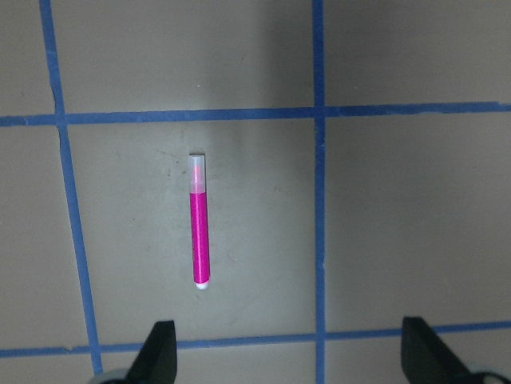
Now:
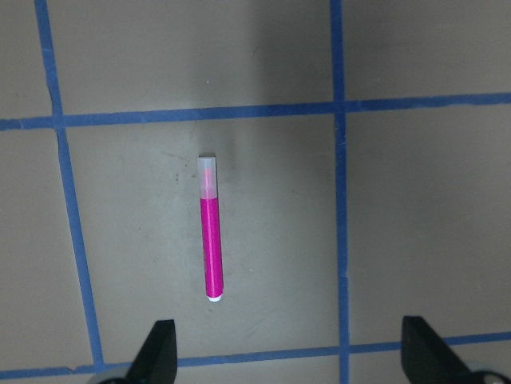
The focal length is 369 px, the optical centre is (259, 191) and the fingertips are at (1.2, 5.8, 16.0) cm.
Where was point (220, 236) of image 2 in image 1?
[207, 228]
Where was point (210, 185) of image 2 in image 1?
[199, 181]
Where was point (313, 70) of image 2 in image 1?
[296, 77]
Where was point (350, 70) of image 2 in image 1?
[330, 79]
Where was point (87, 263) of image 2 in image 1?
[85, 250]
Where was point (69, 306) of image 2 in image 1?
[68, 291]
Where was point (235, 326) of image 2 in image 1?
[220, 312]
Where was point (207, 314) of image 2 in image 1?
[194, 300]
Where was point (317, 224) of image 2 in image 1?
[297, 219]
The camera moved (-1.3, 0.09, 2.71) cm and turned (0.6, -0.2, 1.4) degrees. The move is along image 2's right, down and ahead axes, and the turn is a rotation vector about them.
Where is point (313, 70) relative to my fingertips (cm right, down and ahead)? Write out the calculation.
Match in image 1: (296, 77)
Lens distortion: small
Without the rotation = (296, 77) rotated by (-0.6, 0.2, -1.4) degrees = (294, 80)
Shift in x = 294 − 313 = -19 px
Pixels from centre = 294 − 259 = 35 px
Depth = (focal length × move right − pixels from centre × move ahead) / shift = (369 × (-1.3) − 35 × 2.71) / (-19) = (-479.7 − 94.85) / (-19) = -574.55 / (-19) = 30.2 cm
Right of the camera = (x − centre x) × depth / focal length = (313 − 259) × 30.2 / 369 = 4.4 cm
Down from the camera = (y − centre y) × depth / focal length = (70 − 191) × 30.2 / 369 = -9.9 cm
From the fingertips = (right, down, depth) − fingertips = (4.4, -9.9, 30.2) − (1.2, 5.8, 16.0) = (3.2, -15.7, 14.2) cm
Between the fingers? no
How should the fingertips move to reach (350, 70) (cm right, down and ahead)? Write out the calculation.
Match in image 1: (330, 79)
Lens distortion: small
Without the rotation = (330, 79) rotated by (-0.6, 0.2, -1.4) degrees = (328, 81)
Shift in x = 328 − 350 = -22 px
Pixels from centre = 328 − 259 = 69 px
Depth = (focal length × move right − pixels from centre × move ahead) / shift = (369 × (-1.3) − 69 × 2.71) / (-22) = (-479.7 − 186.99) / (-22) = -666.69 / (-22) = 30.3 cm
Right of the camera = (x − centre x) × depth / focal length = (350 − 259) × 30.3 / 369 = 7.5 cm
Down from the camera = (y − centre y) × depth / focal length = (70 − 191) × 30.3 / 369 = -9.9 cm
From the fingertips = (right, down, depth) − fingertips = (7.5, -9.9, 30.3) − (1.2, 5.8, 16.0) = (6.3, -15.7, 14.3) cm
Between the fingers? no
